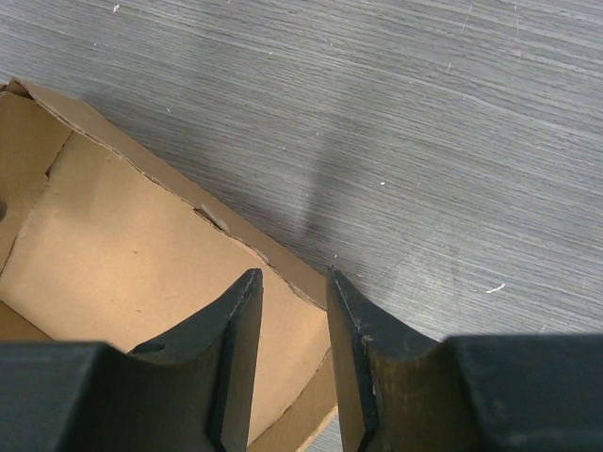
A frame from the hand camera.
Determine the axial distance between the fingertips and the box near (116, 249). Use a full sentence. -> Measured along the approach axis, the fingertips are short of the box by 84 mm.
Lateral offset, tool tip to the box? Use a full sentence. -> Seen from the wrist camera, the box is offset from the fingertips by 133 mm to the left.
